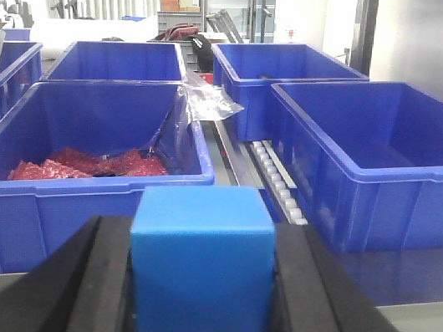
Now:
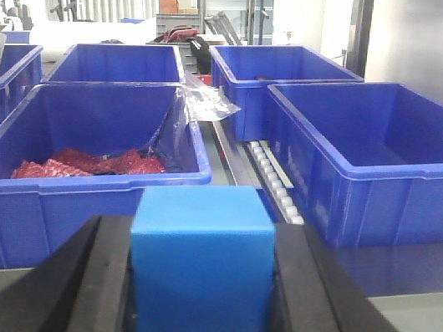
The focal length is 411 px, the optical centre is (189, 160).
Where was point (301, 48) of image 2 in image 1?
[304, 46]
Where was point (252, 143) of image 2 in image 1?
[255, 143]
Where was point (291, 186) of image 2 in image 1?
[294, 186]
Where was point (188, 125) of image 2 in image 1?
[190, 124]
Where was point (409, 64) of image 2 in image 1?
[415, 63]
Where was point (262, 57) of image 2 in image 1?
[264, 55]
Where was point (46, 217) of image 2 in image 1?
[43, 220]
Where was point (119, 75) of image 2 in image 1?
[119, 73]
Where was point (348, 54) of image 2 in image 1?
[353, 53]
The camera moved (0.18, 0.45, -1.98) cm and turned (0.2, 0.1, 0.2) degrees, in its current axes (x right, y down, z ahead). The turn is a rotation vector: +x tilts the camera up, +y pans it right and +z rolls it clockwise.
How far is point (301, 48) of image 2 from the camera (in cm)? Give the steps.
Same point in image 1: (304, 46)
Lens distortion: small
Corrected for the turn = (304, 46) rotated by (-0.2, -0.1, -0.2) degrees = (303, 47)
Shift in x = 303 - 301 = 2 px, too small to triangulate
Depth by eye ≈ 133.7 cm
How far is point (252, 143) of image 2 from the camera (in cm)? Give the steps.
Same point in image 1: (255, 143)
Lens distortion: small
Corrected for the turn = (255, 143) rotated by (-0.2, -0.1, -0.2) degrees = (254, 144)
Shift in x = 254 - 252 = 2 px, too small to triangulate
Depth by eye ≈ 103.8 cm
